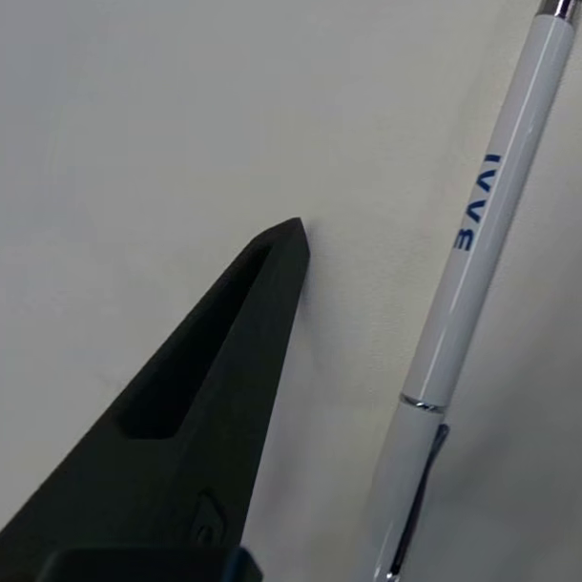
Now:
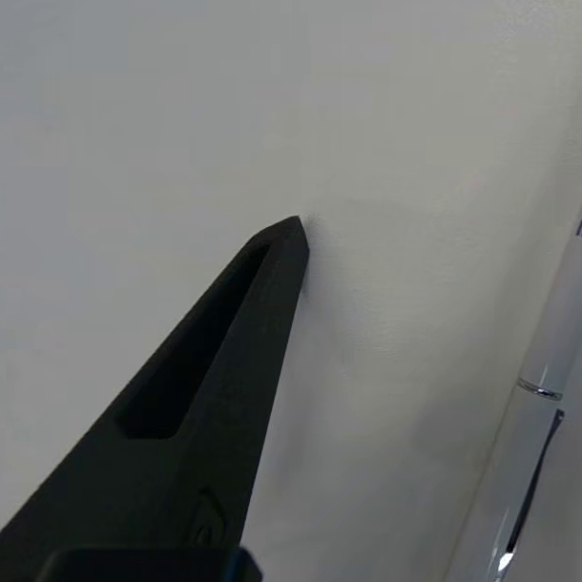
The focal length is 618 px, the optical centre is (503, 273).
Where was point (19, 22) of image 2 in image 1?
out of view
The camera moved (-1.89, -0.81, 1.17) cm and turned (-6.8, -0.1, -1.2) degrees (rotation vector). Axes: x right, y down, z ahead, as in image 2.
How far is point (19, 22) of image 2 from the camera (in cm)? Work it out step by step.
In image 1: out of view, so can't triangulate
Depth by eye ≈ 10.9 cm
